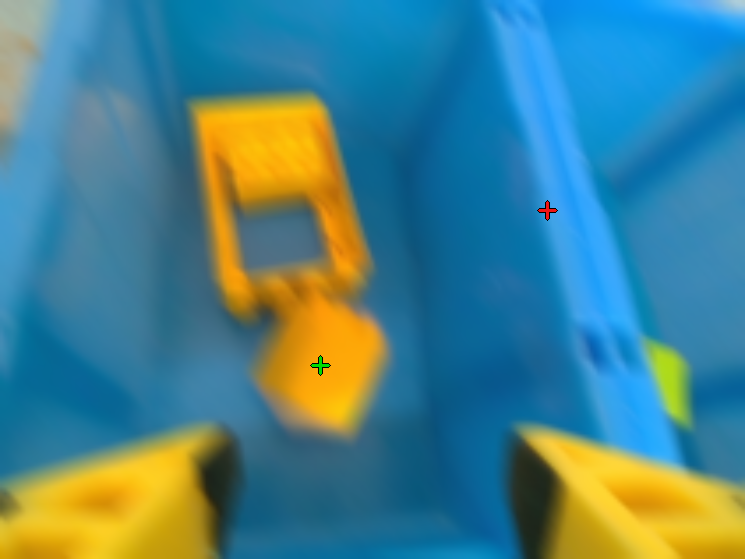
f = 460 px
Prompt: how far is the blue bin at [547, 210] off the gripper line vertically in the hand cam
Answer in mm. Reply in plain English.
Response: On the wrist cam picture, the blue bin at [547, 210] is away from where the fingers aim, vertically, by 31 mm up.

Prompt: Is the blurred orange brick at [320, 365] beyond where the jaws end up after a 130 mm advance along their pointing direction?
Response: nope

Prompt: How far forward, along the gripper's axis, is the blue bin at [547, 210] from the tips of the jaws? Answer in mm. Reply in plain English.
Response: The forward distance from the fingertips along the gripper's axis to the blue bin at [547, 210] is 66 mm.

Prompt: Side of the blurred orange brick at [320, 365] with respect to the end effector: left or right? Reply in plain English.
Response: Relative to my fingers, the blurred orange brick at [320, 365] is on my left.

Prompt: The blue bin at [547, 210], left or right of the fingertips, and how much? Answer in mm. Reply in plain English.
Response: The lateral shift required before the jaws line up with the blue bin at [547, 210] is 53 mm to the right.

